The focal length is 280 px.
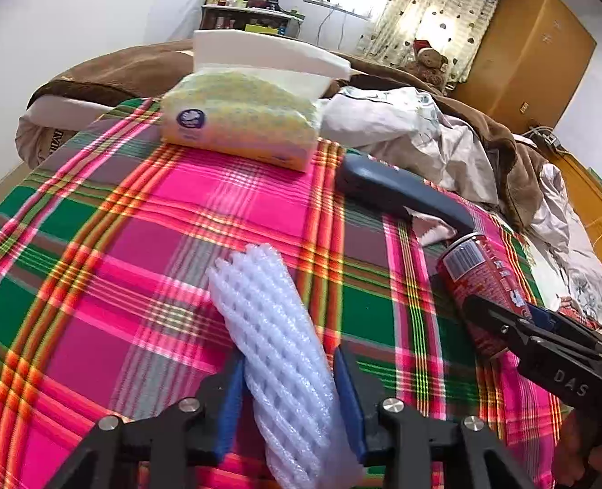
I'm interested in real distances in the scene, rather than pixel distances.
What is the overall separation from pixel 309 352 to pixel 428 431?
0.05 metres

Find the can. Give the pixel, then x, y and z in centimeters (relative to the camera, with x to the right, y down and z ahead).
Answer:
(474, 282), at (11.9, 2.2, 16.2)

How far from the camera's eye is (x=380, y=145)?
497 mm

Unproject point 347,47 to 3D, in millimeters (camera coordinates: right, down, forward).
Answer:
(407, -1724, 1942)

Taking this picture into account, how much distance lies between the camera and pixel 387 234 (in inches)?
8.64

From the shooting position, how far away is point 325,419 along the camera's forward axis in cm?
8.4

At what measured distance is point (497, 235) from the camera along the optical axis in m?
0.31

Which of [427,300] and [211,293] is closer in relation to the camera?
[211,293]

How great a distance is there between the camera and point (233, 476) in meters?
0.08

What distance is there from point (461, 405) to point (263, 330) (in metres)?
0.14

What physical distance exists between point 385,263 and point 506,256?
0.22 metres

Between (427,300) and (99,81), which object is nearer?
(427,300)

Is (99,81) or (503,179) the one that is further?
(503,179)

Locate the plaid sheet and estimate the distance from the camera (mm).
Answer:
[123,258], 133 mm

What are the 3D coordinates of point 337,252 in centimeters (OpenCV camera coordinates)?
(2.4, 0.5, 18.8)

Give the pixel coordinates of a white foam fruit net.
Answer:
[284,367]

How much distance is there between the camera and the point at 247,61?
0.20 meters

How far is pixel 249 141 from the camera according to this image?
0.21 m

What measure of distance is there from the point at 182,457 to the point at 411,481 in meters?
0.06

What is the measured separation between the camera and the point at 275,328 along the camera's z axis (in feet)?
0.35
